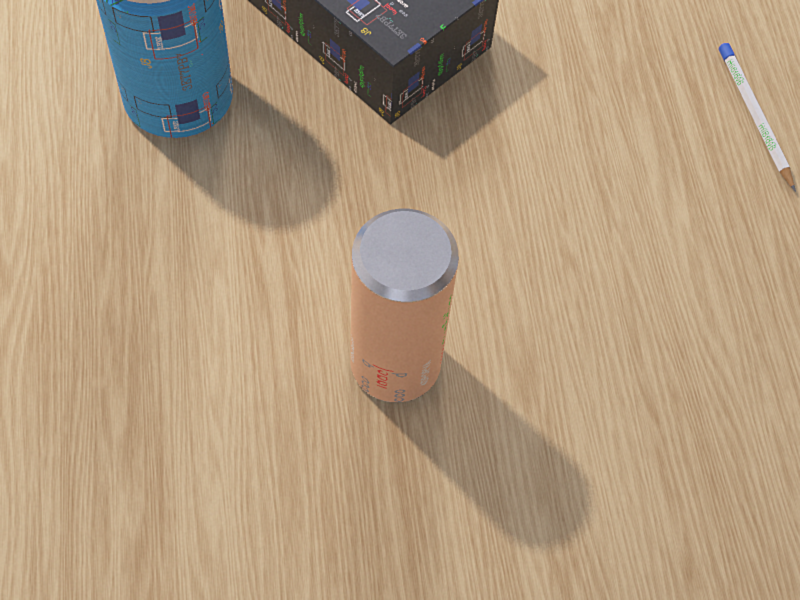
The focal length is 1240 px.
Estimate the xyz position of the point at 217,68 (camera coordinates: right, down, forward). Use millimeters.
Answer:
(-111, -141, 755)

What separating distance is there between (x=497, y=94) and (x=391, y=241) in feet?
0.809

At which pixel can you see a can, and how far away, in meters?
(401,302), 0.601 meters

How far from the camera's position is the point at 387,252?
608mm

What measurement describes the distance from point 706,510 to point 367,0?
14.57 inches

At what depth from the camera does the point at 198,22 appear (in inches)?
27.78

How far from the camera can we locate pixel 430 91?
81.6 centimetres

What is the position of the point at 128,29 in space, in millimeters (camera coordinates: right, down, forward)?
(-153, -153, 699)

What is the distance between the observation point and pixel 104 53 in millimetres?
824

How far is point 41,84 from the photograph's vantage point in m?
0.810

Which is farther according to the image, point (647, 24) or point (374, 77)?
point (647, 24)

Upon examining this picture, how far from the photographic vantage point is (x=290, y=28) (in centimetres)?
82.6

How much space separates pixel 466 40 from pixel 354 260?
25.3 cm

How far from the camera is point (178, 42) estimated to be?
2.326ft

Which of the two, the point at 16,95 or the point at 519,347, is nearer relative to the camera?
the point at 519,347

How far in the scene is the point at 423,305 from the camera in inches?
23.91

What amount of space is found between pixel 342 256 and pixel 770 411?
0.270m

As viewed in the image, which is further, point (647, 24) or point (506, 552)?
point (647, 24)
